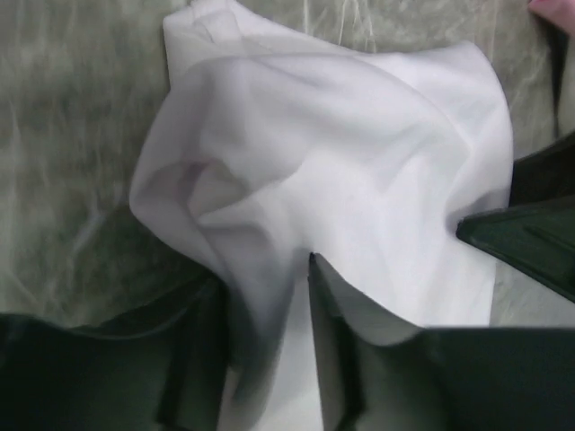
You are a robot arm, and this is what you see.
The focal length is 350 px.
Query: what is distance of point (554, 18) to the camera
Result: 31.5 centimetres
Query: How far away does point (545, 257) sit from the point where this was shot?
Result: 19.3 centimetres
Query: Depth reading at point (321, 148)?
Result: 15.5 centimetres
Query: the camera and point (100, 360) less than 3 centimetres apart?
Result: no
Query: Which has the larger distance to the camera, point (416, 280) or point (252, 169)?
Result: point (416, 280)
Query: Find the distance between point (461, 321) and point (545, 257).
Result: 7.3 centimetres
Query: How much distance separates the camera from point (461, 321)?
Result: 24.1 centimetres
